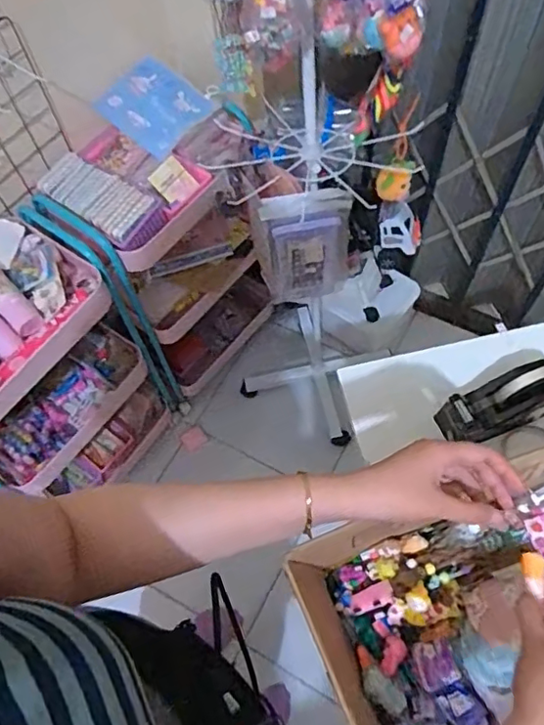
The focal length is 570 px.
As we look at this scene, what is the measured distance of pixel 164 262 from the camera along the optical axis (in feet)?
4.301

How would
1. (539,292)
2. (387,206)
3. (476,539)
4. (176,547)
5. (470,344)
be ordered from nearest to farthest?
1. (176,547)
2. (476,539)
3. (470,344)
4. (387,206)
5. (539,292)

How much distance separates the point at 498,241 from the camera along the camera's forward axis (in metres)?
1.365

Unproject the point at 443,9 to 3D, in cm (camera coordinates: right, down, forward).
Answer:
(30.7, -63.2, 101.2)

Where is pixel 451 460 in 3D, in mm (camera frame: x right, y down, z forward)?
(144, 79, 455)

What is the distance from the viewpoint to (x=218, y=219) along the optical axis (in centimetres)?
130.7

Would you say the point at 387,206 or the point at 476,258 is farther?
the point at 476,258

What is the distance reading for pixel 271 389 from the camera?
1536 mm

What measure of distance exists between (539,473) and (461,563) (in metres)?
0.123

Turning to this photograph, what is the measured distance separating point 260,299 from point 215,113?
58.1cm

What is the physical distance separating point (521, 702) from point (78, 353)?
1.055 m

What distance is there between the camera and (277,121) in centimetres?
106.8

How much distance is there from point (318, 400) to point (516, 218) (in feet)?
2.122

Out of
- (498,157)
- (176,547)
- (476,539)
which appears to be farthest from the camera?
(498,157)

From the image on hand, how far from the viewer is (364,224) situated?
4.256 feet

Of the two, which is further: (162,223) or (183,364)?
(183,364)

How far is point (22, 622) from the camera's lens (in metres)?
0.269

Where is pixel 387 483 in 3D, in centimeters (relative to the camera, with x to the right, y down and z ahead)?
(9.1, 9.5, 44.7)

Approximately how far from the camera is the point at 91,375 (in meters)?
1.212

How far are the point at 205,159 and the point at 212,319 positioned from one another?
0.489 metres

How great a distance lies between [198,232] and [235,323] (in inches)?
11.71

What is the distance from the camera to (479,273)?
4.790 feet

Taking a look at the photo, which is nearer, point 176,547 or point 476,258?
point 176,547
